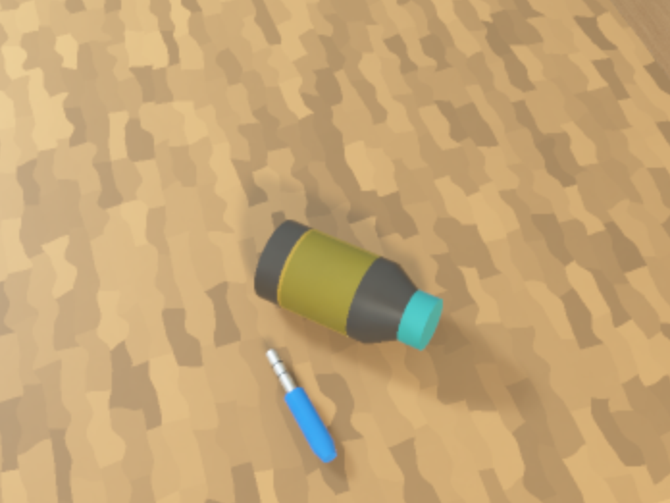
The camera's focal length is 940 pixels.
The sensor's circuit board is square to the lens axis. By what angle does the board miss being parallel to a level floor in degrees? 37 deg
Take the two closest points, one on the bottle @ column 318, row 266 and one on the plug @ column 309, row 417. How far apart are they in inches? 0.9 in
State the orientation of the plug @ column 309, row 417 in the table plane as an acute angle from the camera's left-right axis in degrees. 63 deg
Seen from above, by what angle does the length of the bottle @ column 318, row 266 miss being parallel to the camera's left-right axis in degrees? 29 deg
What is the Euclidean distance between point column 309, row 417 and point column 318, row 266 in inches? 3.1 in
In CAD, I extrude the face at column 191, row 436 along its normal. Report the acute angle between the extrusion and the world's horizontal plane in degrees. 90 deg
